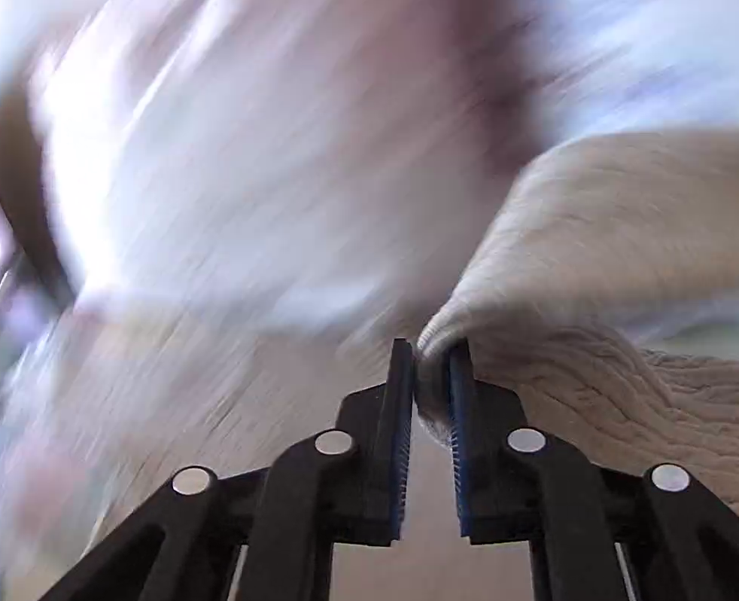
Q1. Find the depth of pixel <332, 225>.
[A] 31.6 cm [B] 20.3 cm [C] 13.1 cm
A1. [A]

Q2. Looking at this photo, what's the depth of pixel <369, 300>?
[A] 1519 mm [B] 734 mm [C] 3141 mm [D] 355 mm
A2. [D]

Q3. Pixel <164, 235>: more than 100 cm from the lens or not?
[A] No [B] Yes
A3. [A]

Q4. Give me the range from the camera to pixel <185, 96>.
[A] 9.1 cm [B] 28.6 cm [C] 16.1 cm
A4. [B]

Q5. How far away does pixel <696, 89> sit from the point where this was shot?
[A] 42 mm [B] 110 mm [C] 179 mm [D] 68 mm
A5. [C]

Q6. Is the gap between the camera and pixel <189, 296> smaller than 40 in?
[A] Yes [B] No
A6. [A]

